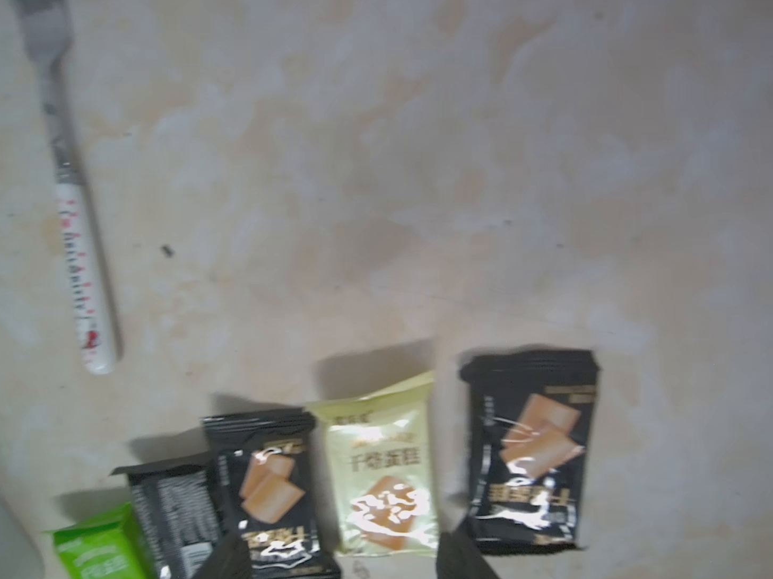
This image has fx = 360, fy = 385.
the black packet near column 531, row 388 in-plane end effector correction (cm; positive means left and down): (-7.1, -0.6)
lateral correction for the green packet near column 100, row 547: left
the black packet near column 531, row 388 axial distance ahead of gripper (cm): 5.3
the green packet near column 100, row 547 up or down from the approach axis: down
